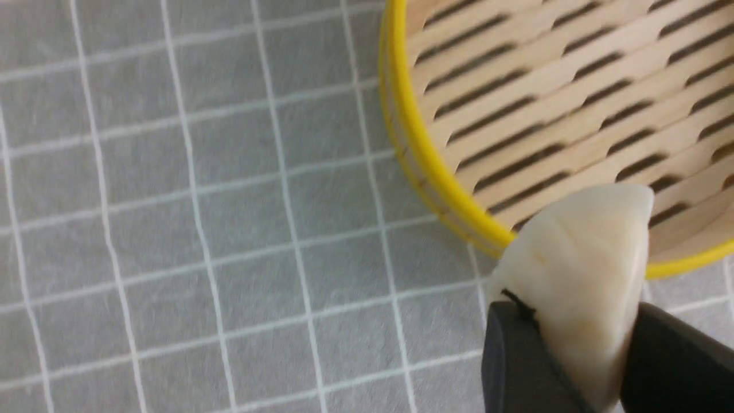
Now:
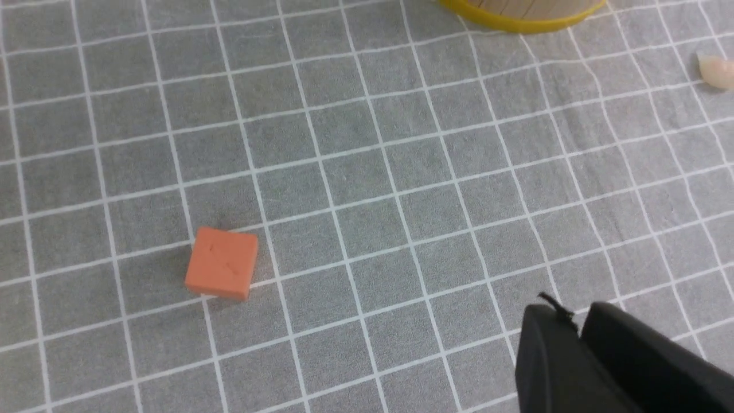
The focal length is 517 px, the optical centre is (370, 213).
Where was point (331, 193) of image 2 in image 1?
out of view
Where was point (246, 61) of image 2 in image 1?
[150, 340]
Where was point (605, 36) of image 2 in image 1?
hidden
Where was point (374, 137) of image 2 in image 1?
out of view
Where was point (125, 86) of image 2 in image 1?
out of view
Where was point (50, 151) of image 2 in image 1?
out of view
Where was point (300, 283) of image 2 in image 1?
out of view
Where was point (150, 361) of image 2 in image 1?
out of view
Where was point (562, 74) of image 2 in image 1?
hidden
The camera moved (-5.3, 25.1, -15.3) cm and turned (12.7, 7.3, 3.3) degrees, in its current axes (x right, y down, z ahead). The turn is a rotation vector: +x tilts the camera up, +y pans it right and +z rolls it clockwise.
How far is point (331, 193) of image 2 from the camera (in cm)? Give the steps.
Same point in image 1: out of view, so can't triangulate
Estimated depth: about 37.8 cm
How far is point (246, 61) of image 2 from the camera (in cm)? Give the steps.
Same point in image 1: (150, 340)
Lens distortion: small
Without the rotation = (150, 340) rotated by (-12.7, -7.3, -3.3) degrees = (55, 502)
Parallax in y = 502 - 61 = 441 px
Pixels from centre = 502 - 213 = 289 px
Depth = (focal length * move down - pixels from centre * move ahead) / parallax = (517 * 25.1 - 289 * (-15.3)) / 441 = (12976.7 - (-4421.7)) / 441 = 17398.4 / 441 = 39.5 cm
